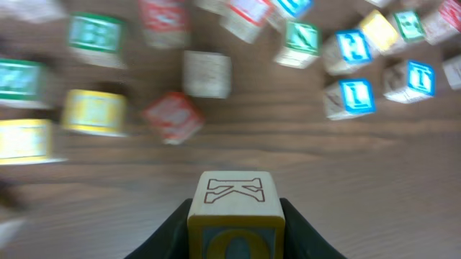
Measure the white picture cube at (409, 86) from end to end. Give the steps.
Real size ≈ 4.5 cm
Edges: (409, 60), (409, 102)
Size in the image = 102 - 60 = 42 px
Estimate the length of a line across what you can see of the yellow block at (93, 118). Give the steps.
Real size ≈ 3.1 cm
Edges: (91, 133), (97, 91)
Size in the image = sqrt((97 - 91)^2 + (133 - 91)^2) = 42 px
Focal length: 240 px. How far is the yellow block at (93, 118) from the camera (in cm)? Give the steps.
Depth = focal length * real size / size in the image = 240 * 3.1 / 42 = 17.7 cm
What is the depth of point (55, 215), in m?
0.183
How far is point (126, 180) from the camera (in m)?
0.196
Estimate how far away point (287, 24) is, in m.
0.215
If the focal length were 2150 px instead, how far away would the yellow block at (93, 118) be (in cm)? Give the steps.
Depth = focal length * real size / size in the image = 2150 * 3.1 / 42 = 158.7 cm
